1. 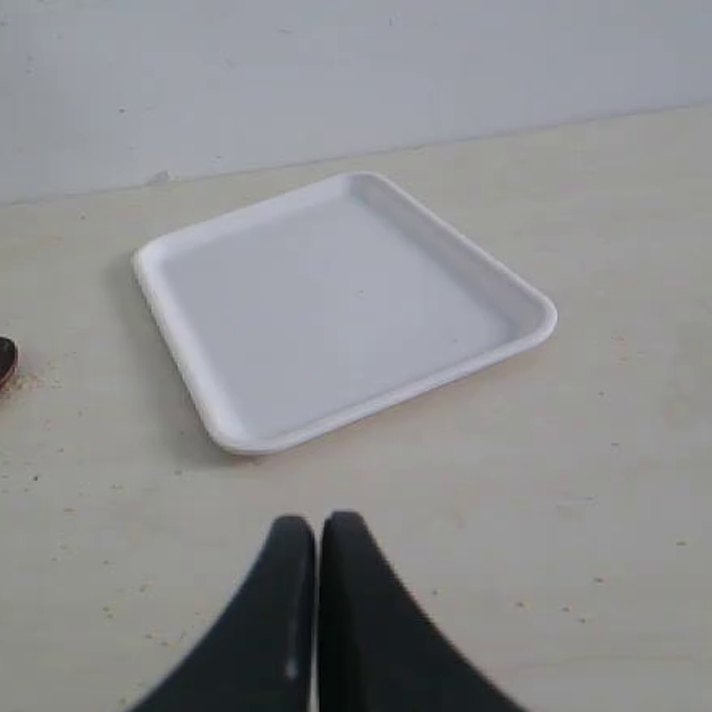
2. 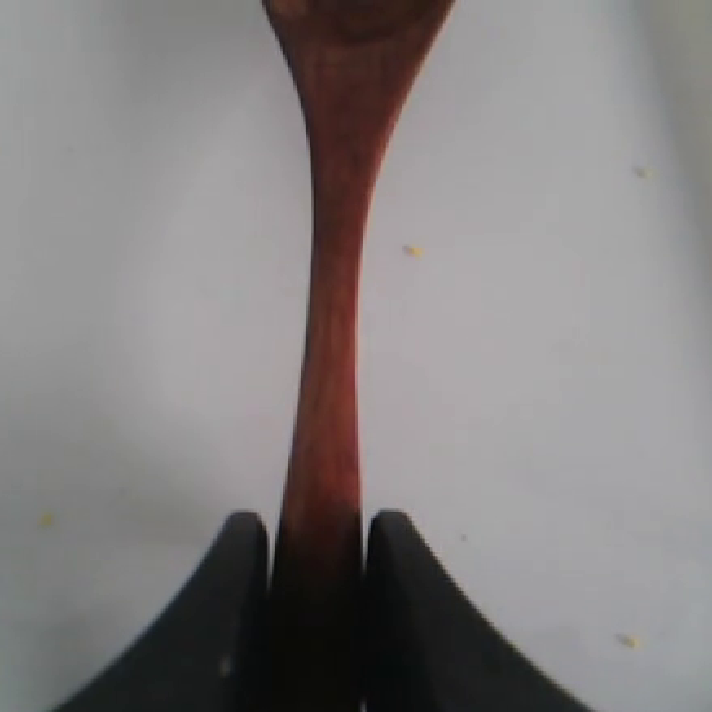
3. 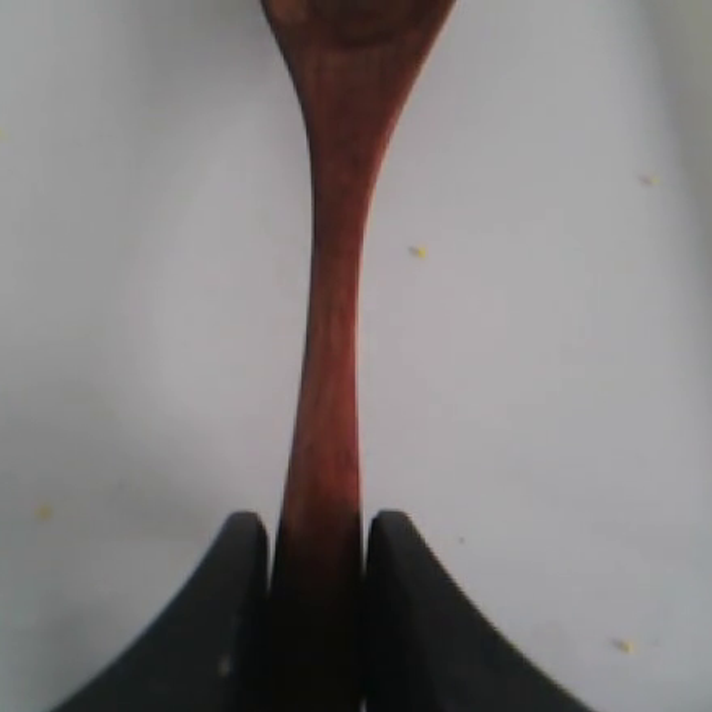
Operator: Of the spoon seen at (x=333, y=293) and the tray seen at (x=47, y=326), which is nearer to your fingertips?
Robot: It's the spoon that's closer.
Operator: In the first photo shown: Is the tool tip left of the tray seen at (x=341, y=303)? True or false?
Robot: true
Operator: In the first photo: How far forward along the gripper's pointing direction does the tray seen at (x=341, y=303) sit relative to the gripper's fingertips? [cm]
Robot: Looks like 37 cm.
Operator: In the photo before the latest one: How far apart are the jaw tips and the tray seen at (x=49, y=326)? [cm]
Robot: Looks like 7 cm.
